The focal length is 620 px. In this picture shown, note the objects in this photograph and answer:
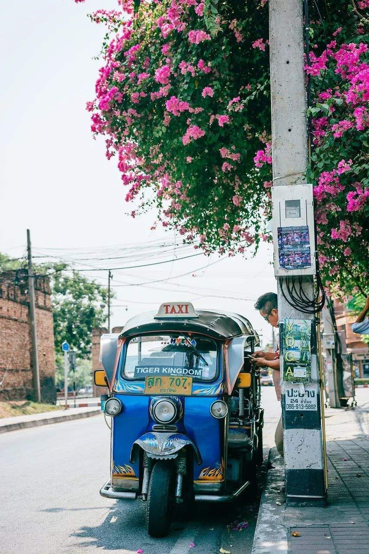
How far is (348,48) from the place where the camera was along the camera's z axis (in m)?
6.98

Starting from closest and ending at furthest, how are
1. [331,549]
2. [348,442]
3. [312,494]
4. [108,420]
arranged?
[331,549]
[312,494]
[348,442]
[108,420]

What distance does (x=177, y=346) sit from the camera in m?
6.62

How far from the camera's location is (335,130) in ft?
21.5

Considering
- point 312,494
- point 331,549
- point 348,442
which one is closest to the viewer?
point 331,549

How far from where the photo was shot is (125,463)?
20.5ft

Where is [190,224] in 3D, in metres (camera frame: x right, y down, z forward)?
(0.09, -0.86, 10.12)

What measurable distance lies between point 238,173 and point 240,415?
11.8 feet

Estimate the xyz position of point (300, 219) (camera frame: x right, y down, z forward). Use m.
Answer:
(1.14, -0.57, 6.13)

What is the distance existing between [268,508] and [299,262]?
7.74 ft

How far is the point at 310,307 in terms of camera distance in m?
6.09

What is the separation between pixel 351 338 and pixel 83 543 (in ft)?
161

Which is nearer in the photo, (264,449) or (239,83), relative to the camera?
(239,83)

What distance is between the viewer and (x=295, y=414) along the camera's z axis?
6047mm

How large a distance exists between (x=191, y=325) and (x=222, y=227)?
3569 millimetres

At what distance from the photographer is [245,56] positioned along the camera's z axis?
831cm

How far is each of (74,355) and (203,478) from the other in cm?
2668

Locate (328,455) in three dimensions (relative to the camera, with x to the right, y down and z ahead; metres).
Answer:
(2.12, 2.62, 9.14)

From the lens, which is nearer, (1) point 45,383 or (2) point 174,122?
(2) point 174,122

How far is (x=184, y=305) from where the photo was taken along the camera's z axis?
22.6 feet

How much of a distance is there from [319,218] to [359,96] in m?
1.42

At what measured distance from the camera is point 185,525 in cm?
630

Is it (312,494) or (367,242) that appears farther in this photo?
(367,242)
